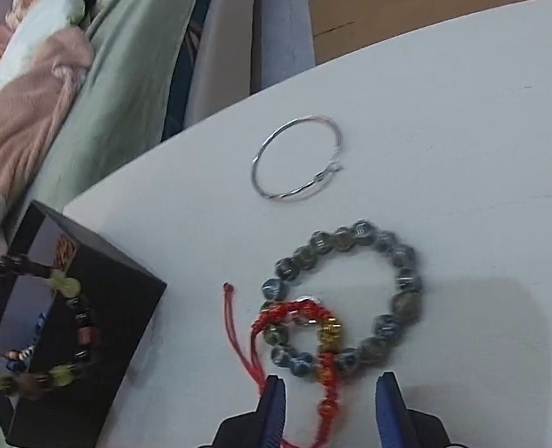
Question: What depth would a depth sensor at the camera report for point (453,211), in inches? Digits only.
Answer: 5.6

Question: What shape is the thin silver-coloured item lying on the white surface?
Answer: It is a round hoop.

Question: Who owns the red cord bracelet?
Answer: Can't tell from the photo.

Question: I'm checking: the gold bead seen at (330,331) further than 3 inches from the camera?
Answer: yes

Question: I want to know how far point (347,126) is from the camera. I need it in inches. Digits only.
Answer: 7.4

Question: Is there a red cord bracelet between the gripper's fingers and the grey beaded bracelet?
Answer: Yes, a red cord bracelet is there.

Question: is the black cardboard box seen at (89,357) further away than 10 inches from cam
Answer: no

